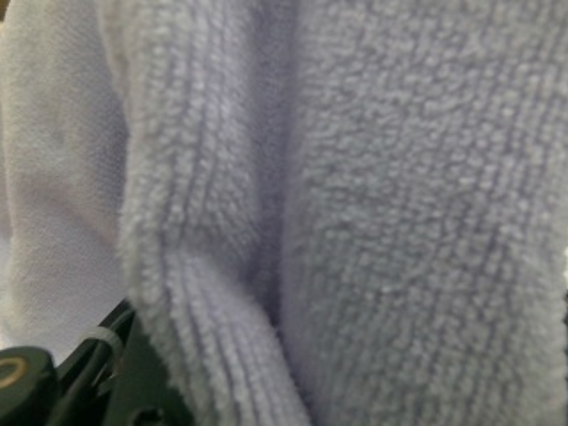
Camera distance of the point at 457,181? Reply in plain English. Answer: From the lens, the point at 457,181 is about 5.2 cm away.
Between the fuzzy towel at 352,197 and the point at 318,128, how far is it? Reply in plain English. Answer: The Euclidean distance from the point at 318,128 to the fuzzy towel at 352,197 measures 1.1 cm.
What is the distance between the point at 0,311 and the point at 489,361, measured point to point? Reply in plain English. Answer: As the crow flies, the point at 0,311 to the point at 489,361 is 13.9 cm.
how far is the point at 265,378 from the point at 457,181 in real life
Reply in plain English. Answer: The direct distance between the point at 457,181 and the point at 265,378 works out to 4.0 cm.
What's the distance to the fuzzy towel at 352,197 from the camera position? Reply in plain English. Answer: From the lens, the fuzzy towel at 352,197 is about 5.6 cm away.
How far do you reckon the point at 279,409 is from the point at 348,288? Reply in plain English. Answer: The point at 279,409 and the point at 348,288 sit about 2.1 cm from each other.
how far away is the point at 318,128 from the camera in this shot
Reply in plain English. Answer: The camera is separated from the point at 318,128 by 5.7 cm.
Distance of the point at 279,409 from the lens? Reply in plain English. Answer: The z-distance from the camera to the point at 279,409 is 5.8 cm.
